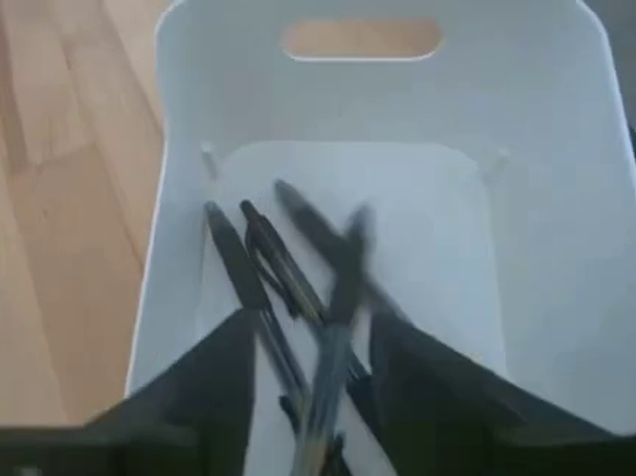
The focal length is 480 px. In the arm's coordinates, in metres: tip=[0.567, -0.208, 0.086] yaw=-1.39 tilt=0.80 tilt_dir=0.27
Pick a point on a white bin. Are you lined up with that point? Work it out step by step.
White bin: pixel (564, 220)
Where the gripper would land if it went straight down: (318, 399)
Error right in the picture ≈ 0.083 m
Error up in the picture ≈ 0.048 m
Picture right, in the arm's axes = (cos(yaw), sin(yaw)) = (cos(-1.39), sin(-1.39)) = (0.180, -0.984)
Picture up, in the arm's axes = (-sin(yaw), cos(yaw)) = (0.984, 0.180)
Move = error right × picture right + error up × picture up = 0.083 × (0.180, -0.984) + 0.048 × (0.984, 0.180) = (0.062, -0.073) m
Target = tip + move = (0.567, -0.208) + (0.062, -0.073) = (0.629, -0.281) m
Distance to move = √(0.062² + (-0.073)²) = 0.096 m
Lined up (within 0.02 m)? 0.096 ≥ 0.02, so no
